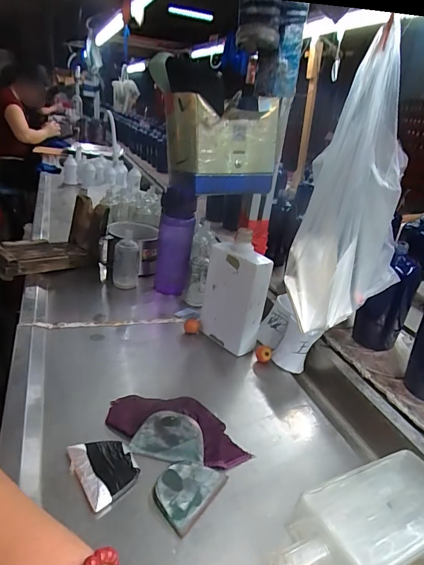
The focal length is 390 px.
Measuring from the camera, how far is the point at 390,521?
1.218ft

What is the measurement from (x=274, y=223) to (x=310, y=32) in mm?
1465

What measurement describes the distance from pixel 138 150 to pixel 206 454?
245.4 cm

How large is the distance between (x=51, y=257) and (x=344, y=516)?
2.465 ft

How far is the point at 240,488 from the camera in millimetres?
439

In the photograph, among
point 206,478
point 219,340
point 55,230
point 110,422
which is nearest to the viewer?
point 206,478

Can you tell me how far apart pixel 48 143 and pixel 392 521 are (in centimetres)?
270.2

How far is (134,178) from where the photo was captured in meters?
1.624

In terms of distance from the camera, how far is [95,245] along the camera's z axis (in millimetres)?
914

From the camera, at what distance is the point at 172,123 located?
1.948ft

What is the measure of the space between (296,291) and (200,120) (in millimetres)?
272

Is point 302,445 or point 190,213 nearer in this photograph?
point 302,445

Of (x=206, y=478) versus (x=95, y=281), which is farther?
(x=95, y=281)

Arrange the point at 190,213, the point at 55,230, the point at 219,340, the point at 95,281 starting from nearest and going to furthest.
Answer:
the point at 219,340 → the point at 190,213 → the point at 95,281 → the point at 55,230

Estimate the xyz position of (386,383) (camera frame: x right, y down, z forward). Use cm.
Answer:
(27.4, 15.8, 61.4)

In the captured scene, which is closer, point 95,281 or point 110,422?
point 110,422

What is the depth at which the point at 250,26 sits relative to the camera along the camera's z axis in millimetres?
578

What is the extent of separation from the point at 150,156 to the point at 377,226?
2.211 meters

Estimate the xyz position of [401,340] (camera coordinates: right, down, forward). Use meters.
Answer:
(0.350, 0.108, 0.721)

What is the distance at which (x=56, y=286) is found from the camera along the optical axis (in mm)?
838

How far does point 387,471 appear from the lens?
1.399 ft

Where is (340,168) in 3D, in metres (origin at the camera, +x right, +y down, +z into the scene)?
(0.144, -0.128, 0.437)

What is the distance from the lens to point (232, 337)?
0.677m
